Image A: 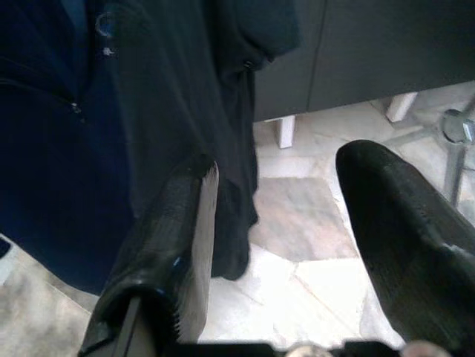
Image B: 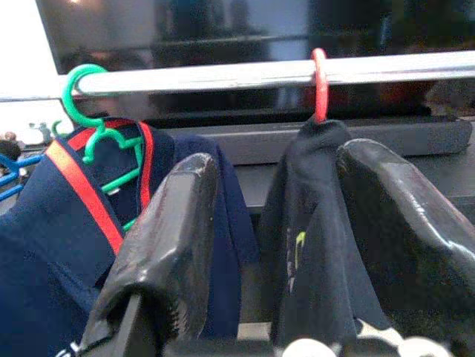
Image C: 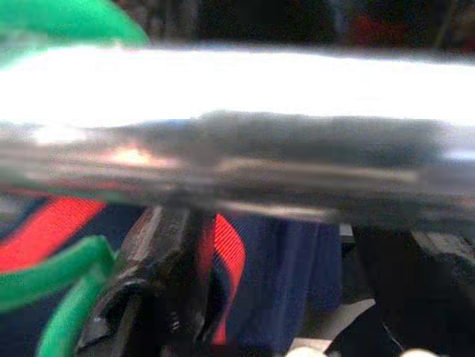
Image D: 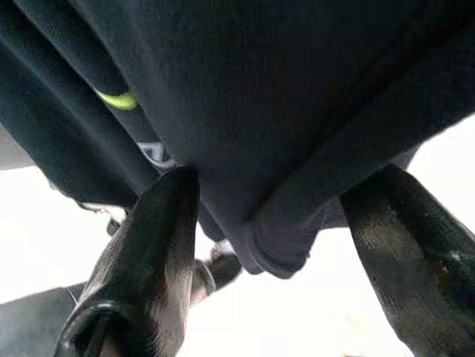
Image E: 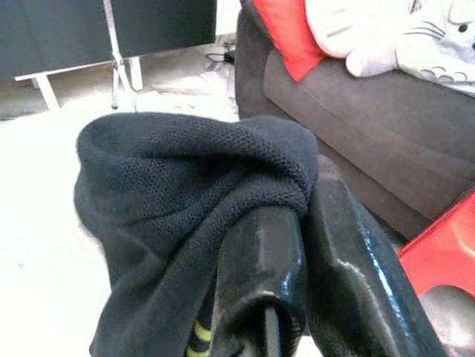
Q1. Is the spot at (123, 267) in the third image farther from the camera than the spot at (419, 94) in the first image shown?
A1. Nope

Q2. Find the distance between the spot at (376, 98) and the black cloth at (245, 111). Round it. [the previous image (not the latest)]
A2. 3 cm

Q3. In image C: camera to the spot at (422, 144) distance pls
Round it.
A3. 5 cm

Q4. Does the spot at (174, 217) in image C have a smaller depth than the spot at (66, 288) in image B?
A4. Yep

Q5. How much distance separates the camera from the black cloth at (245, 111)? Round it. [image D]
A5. 7 cm

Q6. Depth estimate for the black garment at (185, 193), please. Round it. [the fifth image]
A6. 8 cm

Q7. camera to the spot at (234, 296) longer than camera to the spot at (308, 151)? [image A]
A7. Nope

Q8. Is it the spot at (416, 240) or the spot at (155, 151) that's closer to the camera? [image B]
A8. The spot at (416, 240)

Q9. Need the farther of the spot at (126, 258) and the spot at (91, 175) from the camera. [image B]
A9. The spot at (91, 175)

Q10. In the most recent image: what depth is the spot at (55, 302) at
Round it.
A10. 73 cm

